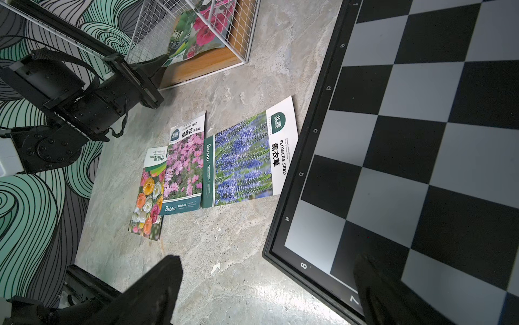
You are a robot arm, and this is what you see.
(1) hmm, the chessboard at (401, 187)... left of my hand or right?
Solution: right
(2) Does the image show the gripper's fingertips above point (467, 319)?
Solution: yes
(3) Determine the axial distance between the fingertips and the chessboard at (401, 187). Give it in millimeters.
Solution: 41
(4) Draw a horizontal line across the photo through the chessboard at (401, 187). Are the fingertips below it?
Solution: yes
